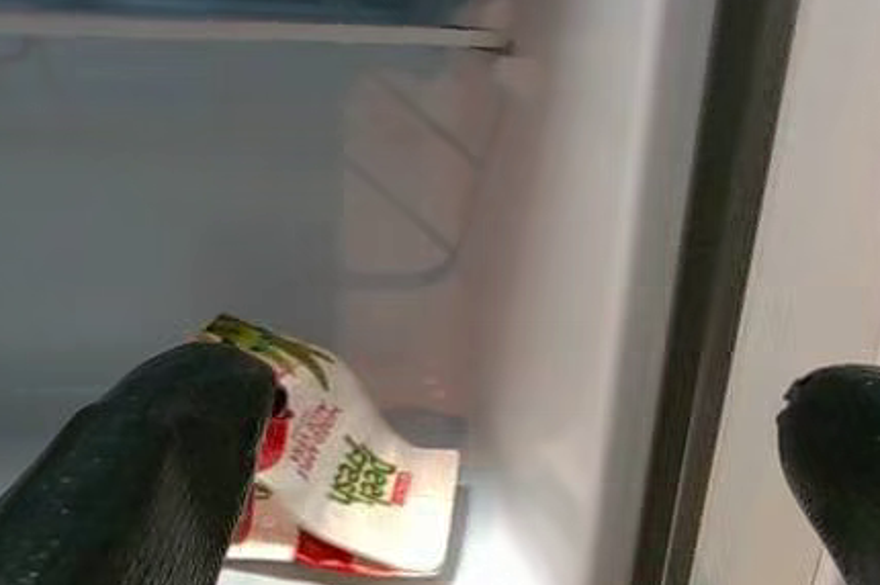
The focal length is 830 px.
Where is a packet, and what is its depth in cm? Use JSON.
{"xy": [348, 498], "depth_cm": 28.9}
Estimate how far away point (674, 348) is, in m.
0.20
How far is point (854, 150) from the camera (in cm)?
13.3
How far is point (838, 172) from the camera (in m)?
0.14
